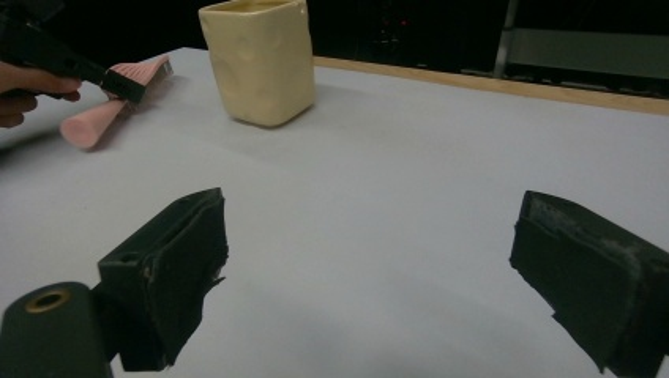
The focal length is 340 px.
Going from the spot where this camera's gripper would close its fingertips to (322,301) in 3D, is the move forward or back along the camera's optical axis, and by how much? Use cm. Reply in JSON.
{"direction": "forward", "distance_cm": 7.4}

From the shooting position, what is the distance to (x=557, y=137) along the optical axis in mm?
300

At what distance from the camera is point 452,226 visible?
22.4 cm

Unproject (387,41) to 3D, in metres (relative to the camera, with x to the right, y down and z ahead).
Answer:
(0.280, -0.770, 1.791)

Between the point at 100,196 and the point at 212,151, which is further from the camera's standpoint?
the point at 212,151

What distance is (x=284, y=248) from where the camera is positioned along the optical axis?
0.721 feet

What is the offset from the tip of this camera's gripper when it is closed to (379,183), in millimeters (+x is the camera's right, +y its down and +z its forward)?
(27, -11, 155)

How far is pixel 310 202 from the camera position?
25.5cm

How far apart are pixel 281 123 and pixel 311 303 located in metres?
0.212

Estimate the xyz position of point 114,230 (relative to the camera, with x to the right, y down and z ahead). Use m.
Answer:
(-0.157, 0.030, 0.245)

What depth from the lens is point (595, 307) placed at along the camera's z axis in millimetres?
65

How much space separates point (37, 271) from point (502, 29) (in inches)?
68.01

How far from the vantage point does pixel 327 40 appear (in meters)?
1.612

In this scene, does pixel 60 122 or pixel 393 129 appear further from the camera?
pixel 60 122

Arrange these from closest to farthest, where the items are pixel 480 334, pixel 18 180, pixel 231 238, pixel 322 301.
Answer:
pixel 480 334 < pixel 322 301 < pixel 231 238 < pixel 18 180

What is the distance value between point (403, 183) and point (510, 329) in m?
0.127

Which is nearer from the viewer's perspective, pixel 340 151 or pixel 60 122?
pixel 340 151

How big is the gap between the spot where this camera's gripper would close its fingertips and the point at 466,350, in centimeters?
9.9

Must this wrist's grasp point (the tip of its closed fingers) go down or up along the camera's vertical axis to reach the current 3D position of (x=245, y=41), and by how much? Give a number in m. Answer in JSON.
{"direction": "up", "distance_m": 0.134}

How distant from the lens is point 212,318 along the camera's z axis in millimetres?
182

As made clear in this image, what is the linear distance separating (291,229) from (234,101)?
0.587 feet

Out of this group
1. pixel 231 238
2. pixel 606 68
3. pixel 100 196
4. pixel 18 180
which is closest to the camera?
pixel 231 238

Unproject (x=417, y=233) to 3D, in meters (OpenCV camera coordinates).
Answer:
(0.054, 0.029, 0.221)

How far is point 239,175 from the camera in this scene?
28.9cm

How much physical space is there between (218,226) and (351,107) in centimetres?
31.6

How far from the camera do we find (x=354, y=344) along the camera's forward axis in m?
0.166

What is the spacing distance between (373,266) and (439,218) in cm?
6.2
